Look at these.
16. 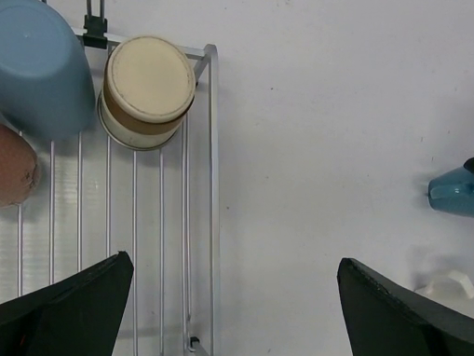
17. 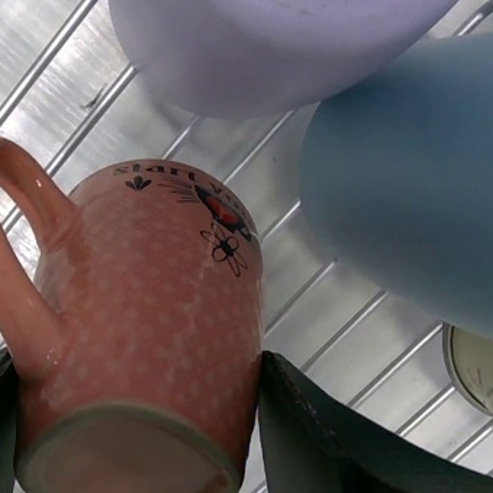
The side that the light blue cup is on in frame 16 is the left.
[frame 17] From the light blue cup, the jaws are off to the left as seen in the photo.
